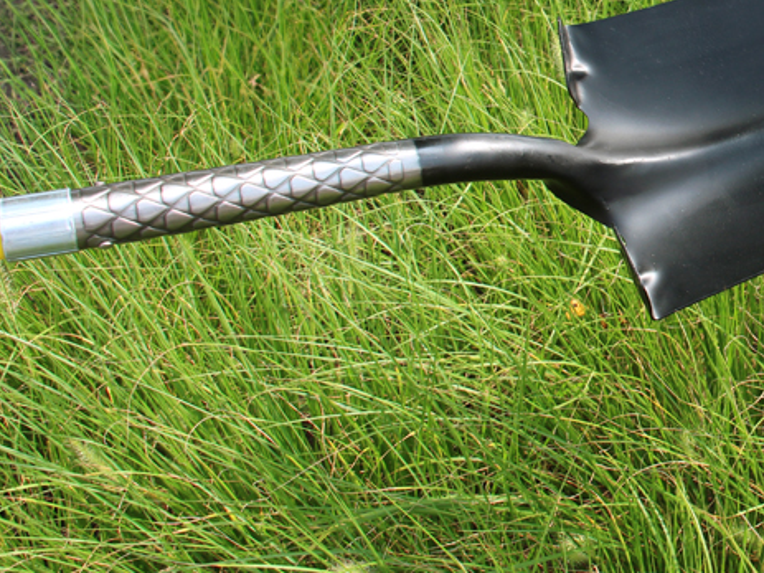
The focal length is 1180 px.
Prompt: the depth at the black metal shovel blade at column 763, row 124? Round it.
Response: About 83 centimeters

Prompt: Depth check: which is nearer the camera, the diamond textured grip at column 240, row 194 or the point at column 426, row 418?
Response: The diamond textured grip at column 240, row 194

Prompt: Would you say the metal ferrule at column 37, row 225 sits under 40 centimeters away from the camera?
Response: No

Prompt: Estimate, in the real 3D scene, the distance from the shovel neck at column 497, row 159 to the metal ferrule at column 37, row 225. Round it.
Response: About 26 centimeters

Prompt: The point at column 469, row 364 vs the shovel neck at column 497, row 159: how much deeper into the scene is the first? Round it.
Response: About 18 centimeters

